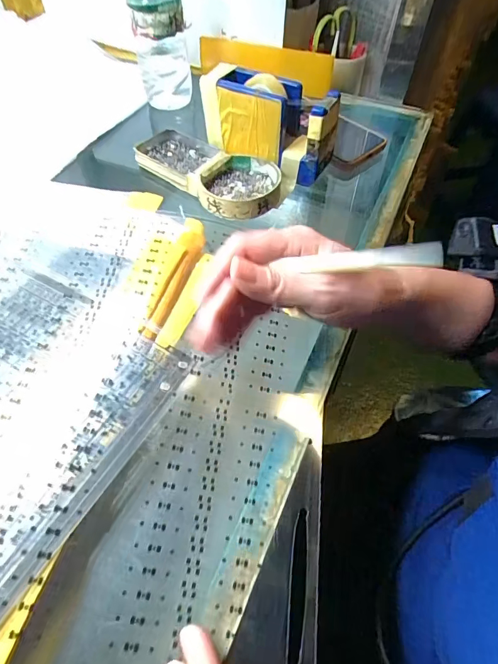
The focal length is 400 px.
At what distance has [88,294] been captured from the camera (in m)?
0.296

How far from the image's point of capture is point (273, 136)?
41.7 cm

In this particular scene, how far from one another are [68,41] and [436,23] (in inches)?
21.36

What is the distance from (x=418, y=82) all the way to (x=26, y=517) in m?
0.702

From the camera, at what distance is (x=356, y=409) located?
1128 millimetres

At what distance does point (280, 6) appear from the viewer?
1.709 ft

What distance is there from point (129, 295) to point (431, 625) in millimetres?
329

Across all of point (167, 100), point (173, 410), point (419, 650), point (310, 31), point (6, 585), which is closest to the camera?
point (6, 585)

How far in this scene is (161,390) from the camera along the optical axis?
0.261 m

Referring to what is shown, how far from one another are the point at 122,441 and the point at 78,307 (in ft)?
0.351

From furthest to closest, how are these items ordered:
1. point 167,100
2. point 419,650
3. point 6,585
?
1. point 167,100
2. point 419,650
3. point 6,585

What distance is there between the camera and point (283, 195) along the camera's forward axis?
44.3cm

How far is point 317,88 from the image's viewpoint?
615 millimetres

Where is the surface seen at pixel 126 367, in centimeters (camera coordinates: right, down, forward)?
(-8.1, 2.4, 26.6)

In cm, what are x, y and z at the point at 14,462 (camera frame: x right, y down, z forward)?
(-13.2, 7.3, 22.5)

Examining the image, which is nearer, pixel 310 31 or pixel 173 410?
pixel 173 410

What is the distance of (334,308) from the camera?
9.32 inches

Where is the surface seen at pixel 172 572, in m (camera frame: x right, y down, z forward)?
(-0.042, 0.131, 0.219)

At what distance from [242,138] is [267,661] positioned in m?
0.437

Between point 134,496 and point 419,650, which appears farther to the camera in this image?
point 419,650

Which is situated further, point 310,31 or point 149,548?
point 310,31

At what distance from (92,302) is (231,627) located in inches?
8.65

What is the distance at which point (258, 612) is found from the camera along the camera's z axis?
0.705 ft
